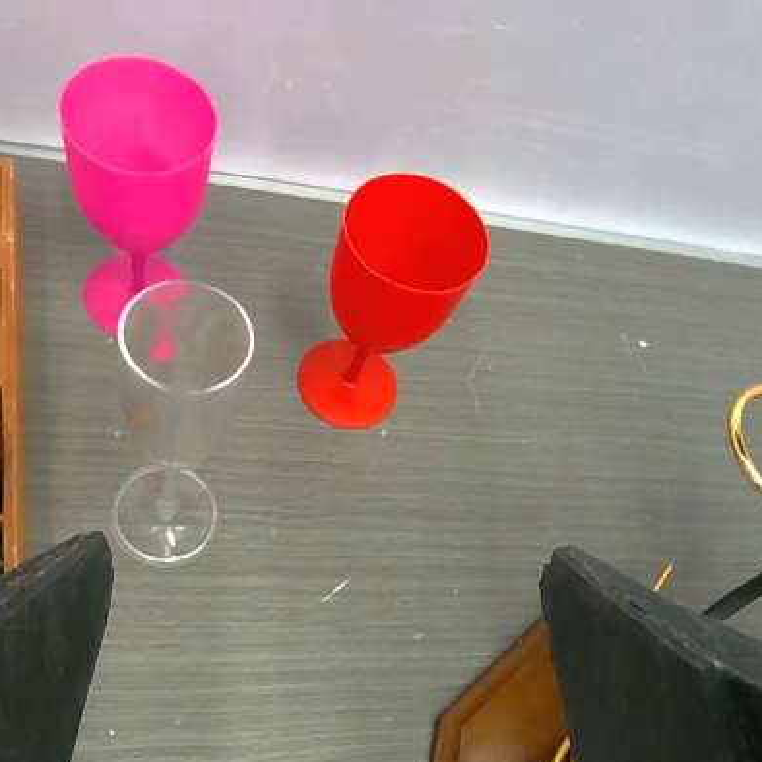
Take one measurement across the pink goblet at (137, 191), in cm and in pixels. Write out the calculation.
True size ≈ 7.2 cm
Endpoints: (77, 200), (206, 182)
Apparent size = √((206 − 77)² + (200 − 182)²) = 130 px
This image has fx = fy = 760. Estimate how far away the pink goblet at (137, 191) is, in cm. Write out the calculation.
Distance from the camera = focal length × true size / apparent size = 760 × 7.2 / 130 = 42.1 cm
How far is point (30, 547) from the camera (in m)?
0.459
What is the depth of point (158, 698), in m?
0.443
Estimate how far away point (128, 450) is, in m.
0.499
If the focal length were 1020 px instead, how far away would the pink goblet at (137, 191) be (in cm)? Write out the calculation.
Distance from the camera = focal length × true size / apparent size = 1020 × 7.2 / 130 = 56.5 cm
